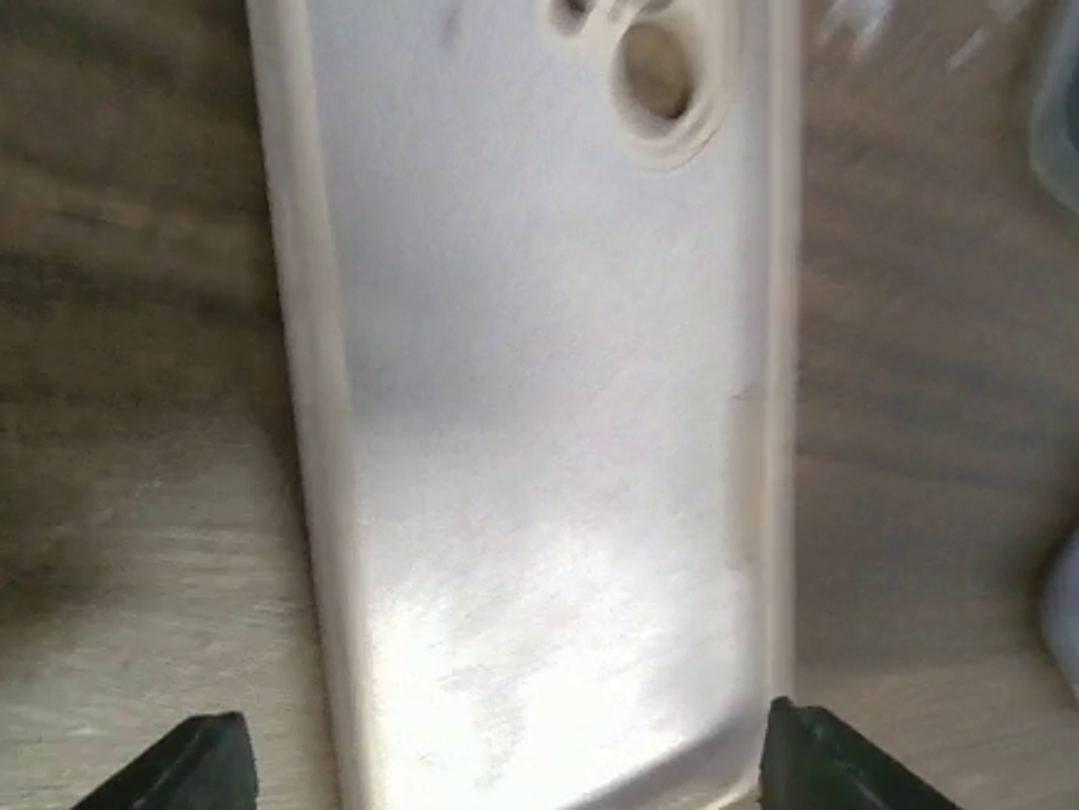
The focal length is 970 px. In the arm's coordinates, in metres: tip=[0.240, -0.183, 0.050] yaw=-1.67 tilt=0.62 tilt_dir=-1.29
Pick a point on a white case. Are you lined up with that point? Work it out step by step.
White case: at (537, 270)
Spot straight below the gripper: (332, 622)
Gap right in the image ≈ 0.033 m
Gap up in the image ≈ 0.045 m
Image right, in the arm's axes = (cos(yaw), sin(yaw)) = (cos(-1.67), sin(-1.67)) = (-0.099, -0.995)
Image up, in the arm's axes = (-sin(yaw), cos(yaw)) = (0.995, -0.099)
Move = gap right · image right + gap up · image up = 0.033 · (-0.099, -0.995) + 0.045 · (0.995, -0.099) = (0.042, -0.037) m
New position = tip + move = (0.240, -0.183) + (0.042, -0.037) = (0.282, -0.220) m
Length of the move = √(0.042² + (-0.037)²) = 0.056 m
Lined up (within 0.02 m)? 0.056 ≥ 0.02, so no
